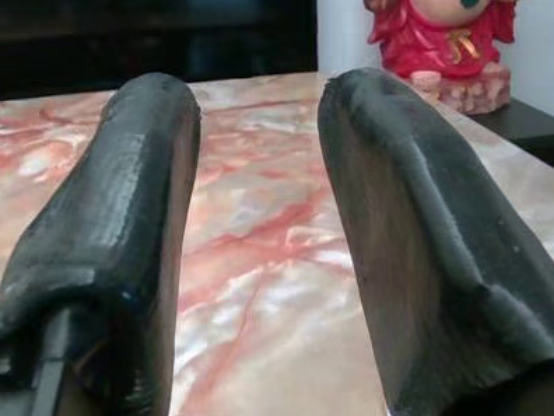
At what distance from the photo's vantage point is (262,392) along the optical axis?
0.919 ft

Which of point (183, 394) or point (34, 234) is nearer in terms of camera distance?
point (34, 234)

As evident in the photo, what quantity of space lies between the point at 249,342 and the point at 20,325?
0.255m

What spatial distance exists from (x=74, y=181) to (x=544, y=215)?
43.2 centimetres

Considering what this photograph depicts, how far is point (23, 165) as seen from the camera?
0.549 m

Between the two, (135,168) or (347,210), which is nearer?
(135,168)

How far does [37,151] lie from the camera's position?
584 mm

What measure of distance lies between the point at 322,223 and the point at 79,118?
40.3 centimetres

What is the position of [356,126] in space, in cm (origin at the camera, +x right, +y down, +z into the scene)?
(1.2, -1.2, 8.3)

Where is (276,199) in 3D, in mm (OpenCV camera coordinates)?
(-1, -8, 462)

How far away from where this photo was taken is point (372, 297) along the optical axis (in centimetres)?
8.7

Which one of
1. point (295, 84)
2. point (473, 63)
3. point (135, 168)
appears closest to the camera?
point (135, 168)

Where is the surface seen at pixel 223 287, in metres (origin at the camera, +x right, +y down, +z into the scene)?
(-0.035, 0.050, 0.356)

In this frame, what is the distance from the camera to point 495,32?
1.125 m

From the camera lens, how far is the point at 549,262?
2.83 inches

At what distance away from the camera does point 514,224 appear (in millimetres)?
68

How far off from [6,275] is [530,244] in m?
0.066

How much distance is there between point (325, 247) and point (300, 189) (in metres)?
0.095

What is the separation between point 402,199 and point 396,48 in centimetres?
108.3

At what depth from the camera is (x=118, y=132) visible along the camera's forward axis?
73 millimetres

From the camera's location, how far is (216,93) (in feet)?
2.488

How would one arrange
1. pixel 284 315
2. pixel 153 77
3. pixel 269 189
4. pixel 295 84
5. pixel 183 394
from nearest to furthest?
pixel 153 77 < pixel 183 394 < pixel 284 315 < pixel 269 189 < pixel 295 84

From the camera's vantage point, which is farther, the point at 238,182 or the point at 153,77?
the point at 238,182
